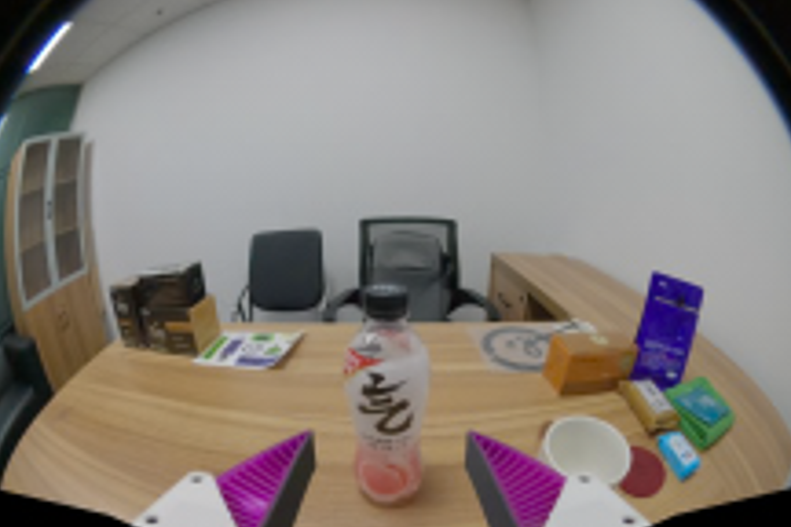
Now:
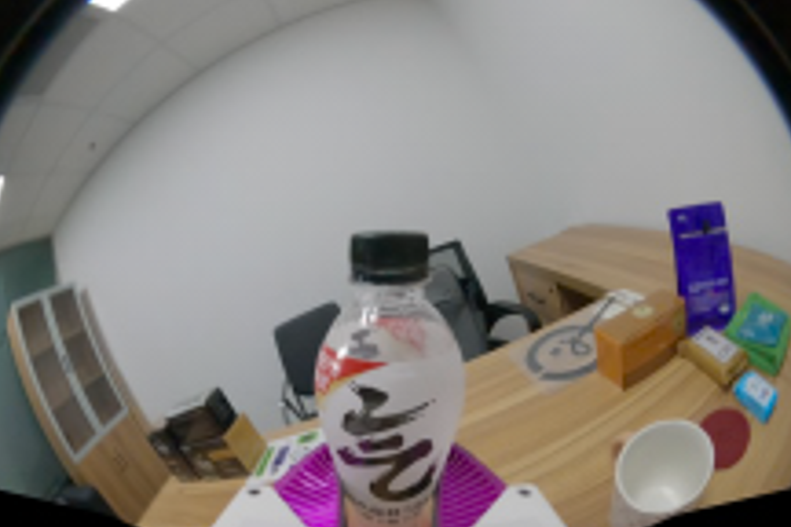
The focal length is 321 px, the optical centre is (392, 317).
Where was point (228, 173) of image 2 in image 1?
[272, 77]
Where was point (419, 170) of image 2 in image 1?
[446, 145]
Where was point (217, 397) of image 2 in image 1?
[196, 270]
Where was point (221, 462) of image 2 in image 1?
[174, 336]
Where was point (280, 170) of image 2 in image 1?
[320, 92]
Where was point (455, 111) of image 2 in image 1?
[503, 110]
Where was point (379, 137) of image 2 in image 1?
[424, 101]
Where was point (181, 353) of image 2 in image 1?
[156, 228]
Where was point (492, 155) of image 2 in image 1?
[518, 161]
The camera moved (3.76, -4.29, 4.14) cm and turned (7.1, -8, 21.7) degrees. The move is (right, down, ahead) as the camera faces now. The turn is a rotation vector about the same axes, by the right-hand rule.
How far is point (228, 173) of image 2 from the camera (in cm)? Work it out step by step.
In image 1: (272, 77)
Lens distortion: too large to triangulate
Estimated depth ~ 147.8 cm
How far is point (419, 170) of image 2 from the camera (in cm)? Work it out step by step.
In image 1: (446, 145)
Lens distortion: too large to triangulate
Estimated depth ~ 152.5 cm
